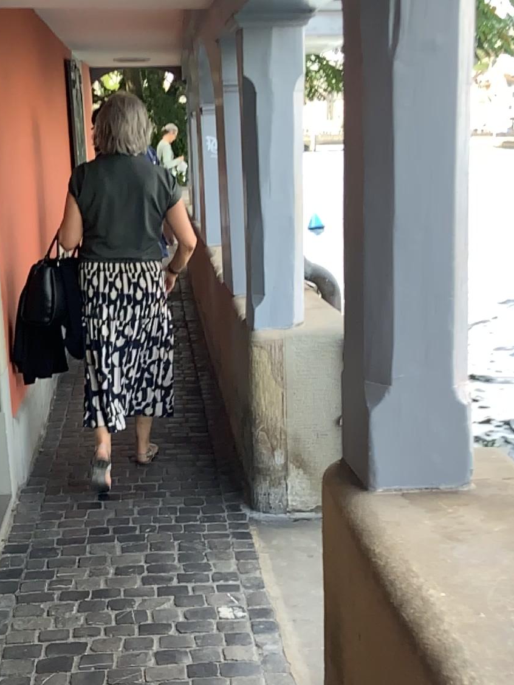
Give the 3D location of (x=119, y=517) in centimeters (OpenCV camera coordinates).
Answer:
(-55, 71, 382)

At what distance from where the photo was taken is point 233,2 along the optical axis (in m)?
3.60

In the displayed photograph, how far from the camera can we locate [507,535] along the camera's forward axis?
1.74 metres

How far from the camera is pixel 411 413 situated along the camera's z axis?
6.47 ft

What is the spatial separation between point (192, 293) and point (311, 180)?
37.3 inches

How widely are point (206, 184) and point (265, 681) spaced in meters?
2.61

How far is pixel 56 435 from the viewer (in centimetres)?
453

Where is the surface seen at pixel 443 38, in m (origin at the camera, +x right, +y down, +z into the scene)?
(0.35, -0.56, 1.84)

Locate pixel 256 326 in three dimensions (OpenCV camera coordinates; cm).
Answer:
(0, -7, 394)

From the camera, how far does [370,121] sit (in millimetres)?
1876

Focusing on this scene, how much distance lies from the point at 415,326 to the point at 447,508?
0.37 meters

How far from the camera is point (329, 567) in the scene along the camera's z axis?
1930mm

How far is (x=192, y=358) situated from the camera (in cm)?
445

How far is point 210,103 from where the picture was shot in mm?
4576

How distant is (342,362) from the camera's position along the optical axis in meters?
2.00
